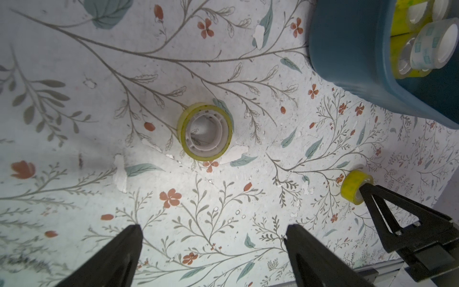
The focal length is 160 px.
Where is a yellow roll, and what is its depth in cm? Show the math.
Position in the image: (357, 177)
Endpoints: (348, 200), (363, 172)
Size in pixels = √((363 − 348)² + (200 − 172)²) = 32 px
True size ≈ 4.6 cm
Distance = focal length × true size / size in pixels = 160 × 4.6 / 32 = 23.0 cm
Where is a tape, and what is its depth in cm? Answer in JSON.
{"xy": [204, 126], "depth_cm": 13.8}
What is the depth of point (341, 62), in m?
0.13
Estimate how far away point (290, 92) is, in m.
0.16
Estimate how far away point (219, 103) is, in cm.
13.7
